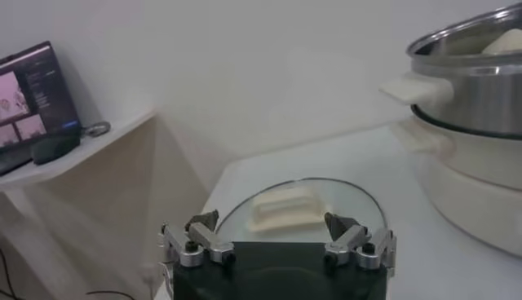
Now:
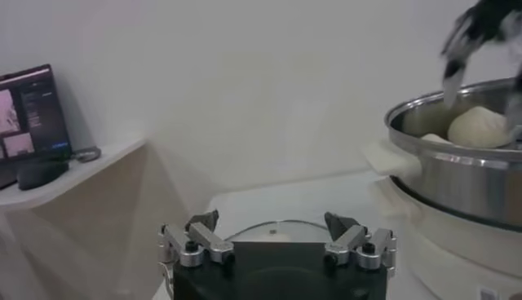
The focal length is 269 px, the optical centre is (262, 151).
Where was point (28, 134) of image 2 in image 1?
[37, 116]
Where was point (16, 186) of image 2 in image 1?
[31, 163]
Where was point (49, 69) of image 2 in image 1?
[49, 46]
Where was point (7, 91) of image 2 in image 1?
[12, 73]
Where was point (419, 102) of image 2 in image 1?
[445, 33]
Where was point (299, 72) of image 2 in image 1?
[307, 24]
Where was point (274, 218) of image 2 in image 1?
[292, 177]
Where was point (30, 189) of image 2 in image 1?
[45, 163]
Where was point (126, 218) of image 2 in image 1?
[142, 193]
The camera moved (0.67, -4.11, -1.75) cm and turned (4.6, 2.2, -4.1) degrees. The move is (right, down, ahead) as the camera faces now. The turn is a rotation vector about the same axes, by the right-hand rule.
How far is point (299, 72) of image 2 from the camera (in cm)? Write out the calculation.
In image 1: (307, 24)
Lens distortion: small
With the camera's turn undone = (307, 24) rotated by (-4.6, -2.2, 4.1) degrees = (303, 53)
Parallax in y = 53 − 72 = -19 px
Pixels from centre = 53 − 151 = -98 px
Depth = (focal length × move down − pixels from centre × move ahead) ÷ parallax = (269 × (-4.11) − (-98) × (-1.75)) ÷ (-19) = (-1105.59 − 171.5) ÷ (-19) = -1277.09 ÷ (-19) = 67.2 cm
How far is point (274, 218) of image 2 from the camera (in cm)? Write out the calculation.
In image 1: (292, 177)
Lens distortion: small
With the camera's turn undone = (292, 177) rotated by (-4.6, -2.2, 4.1) degrees = (279, 201)
Parallax in y = 201 − 218 = -17 px
Pixels from centre = 201 − 151 = 50 px
Depth = (focal length × move down − pixels from centre × move ahead) ÷ parallax = (269 × (-4.11) − 50 × (-1.75)) ÷ (-17) = (-1105.59 − (-87.5)) ÷ (-17) = -1018.09 ÷ (-17) = 59.9 cm
